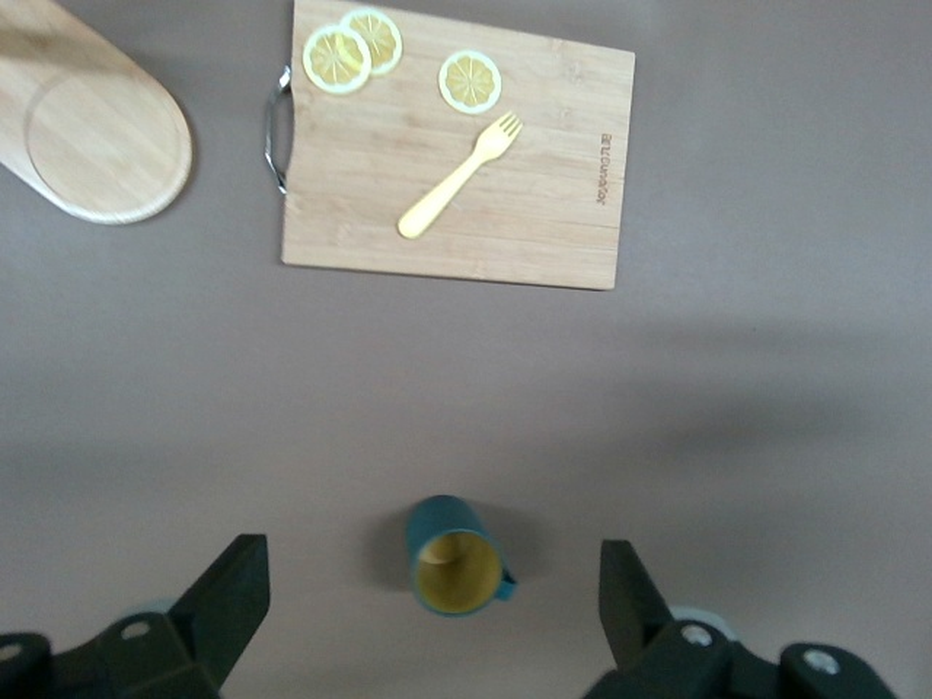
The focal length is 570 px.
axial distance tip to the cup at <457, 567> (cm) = 39
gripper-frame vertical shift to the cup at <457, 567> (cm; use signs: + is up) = -19
